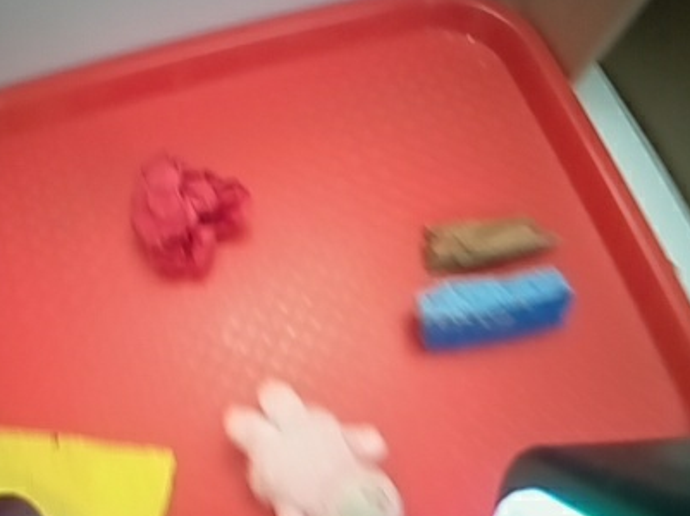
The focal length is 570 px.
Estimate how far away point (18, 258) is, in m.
0.28
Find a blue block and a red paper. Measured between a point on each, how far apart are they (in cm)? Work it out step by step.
Blue block: at (492, 307), depth: about 26.7 cm
Red paper: at (188, 212), depth: about 27.4 cm
Offset in the image plane: about 15.2 cm
Depth offset = 27.4 - 26.7 = 0.7 cm
Straight-line distance = sqrt(offset in the image plane^2 + depth offset^2) = sqrt(15.2^2 + 0.7^2) = 15.2 cm
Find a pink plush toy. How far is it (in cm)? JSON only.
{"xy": [334, 492], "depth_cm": 24.1}
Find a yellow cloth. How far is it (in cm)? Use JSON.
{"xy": [102, 511], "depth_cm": 24.8}
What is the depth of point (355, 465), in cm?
24.7
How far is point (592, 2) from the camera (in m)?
0.29
